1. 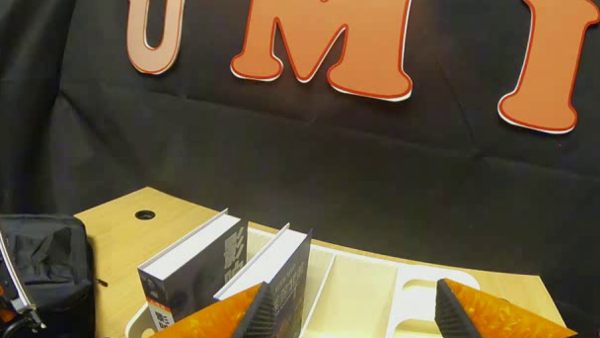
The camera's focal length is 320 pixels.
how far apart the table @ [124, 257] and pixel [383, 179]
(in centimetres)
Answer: 54.0cm
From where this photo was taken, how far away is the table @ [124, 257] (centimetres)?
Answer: 54.3cm
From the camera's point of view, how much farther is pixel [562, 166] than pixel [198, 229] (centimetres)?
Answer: 11.1cm
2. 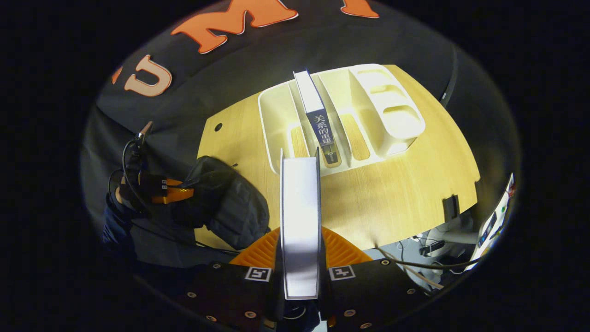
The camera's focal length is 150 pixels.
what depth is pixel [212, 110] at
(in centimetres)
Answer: 65.6cm
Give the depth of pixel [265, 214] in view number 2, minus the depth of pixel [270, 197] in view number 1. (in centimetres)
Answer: -30.2cm
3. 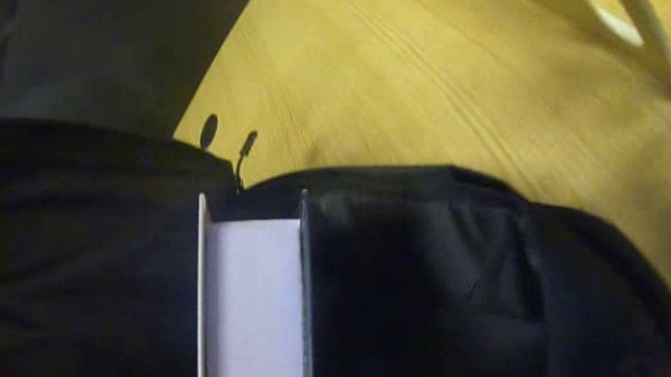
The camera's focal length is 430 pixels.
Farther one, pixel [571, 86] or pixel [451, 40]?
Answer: Pixel [451, 40]
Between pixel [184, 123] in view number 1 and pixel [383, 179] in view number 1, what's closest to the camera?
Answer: Pixel [383, 179] in view number 1
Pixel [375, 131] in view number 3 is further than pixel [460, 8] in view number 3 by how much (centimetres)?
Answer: 4.8cm
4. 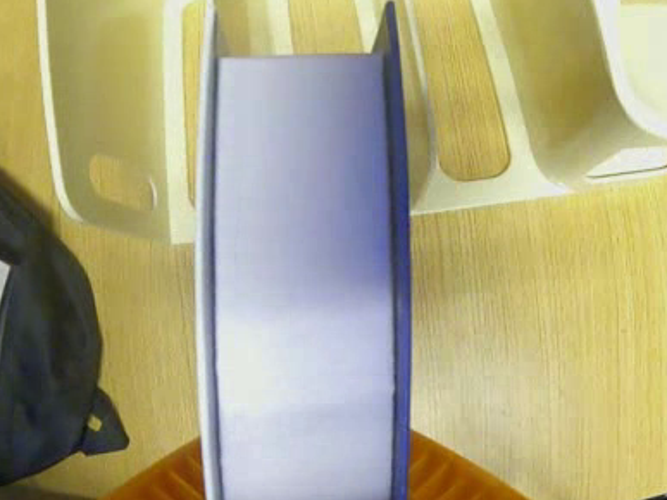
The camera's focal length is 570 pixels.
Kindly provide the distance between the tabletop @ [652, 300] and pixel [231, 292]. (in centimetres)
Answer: 31.1cm
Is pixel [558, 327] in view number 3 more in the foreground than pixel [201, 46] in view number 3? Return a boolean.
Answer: True
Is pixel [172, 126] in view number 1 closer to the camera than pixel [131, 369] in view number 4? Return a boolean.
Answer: False
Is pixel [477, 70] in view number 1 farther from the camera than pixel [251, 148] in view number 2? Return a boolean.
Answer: False
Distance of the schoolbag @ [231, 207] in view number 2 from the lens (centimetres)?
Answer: 42.8cm
